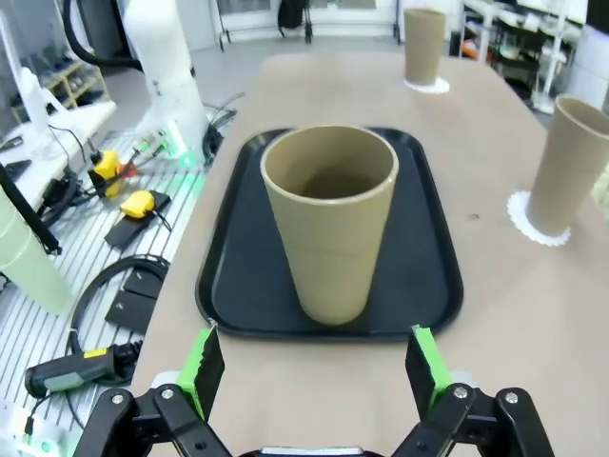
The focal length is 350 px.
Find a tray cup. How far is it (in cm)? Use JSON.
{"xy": [328, 176], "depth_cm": 26.8}
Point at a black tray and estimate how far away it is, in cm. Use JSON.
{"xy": [245, 292], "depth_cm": 34.1}
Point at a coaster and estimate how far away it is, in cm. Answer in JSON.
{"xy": [519, 200], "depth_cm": 40.3}
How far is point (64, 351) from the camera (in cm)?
45.0
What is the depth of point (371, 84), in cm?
65.1
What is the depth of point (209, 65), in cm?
308.6
